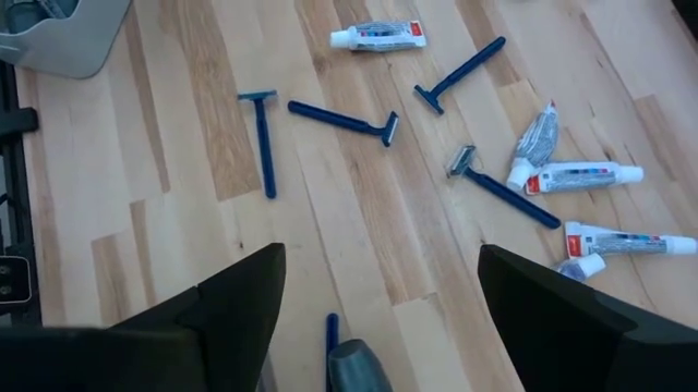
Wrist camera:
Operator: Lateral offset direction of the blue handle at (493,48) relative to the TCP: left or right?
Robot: right
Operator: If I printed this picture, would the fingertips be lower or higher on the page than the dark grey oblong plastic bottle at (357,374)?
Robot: higher
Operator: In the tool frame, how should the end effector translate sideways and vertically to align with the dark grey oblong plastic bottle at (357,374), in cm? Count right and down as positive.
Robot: -1, 17
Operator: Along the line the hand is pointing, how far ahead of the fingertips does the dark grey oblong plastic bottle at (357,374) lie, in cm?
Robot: 11
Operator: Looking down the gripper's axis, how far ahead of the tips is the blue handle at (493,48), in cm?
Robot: 31
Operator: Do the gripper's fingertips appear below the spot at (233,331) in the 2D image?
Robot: no
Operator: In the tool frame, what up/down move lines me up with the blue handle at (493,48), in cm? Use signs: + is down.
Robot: -7
